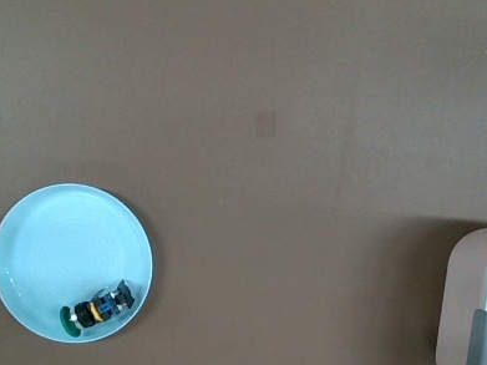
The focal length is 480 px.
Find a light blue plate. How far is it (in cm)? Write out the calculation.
Position in the image: (70, 241)
Opposite edges: (72, 184), (72, 341)
Size in the image = 341 − 184 = 157 px
Actual size ≈ 18.0 cm
Distance = focal length × actual size / size in the image = 480 × 18.0 / 157 = 55.0 cm
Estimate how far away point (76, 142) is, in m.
0.56
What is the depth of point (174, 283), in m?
0.57
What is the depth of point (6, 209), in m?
0.56
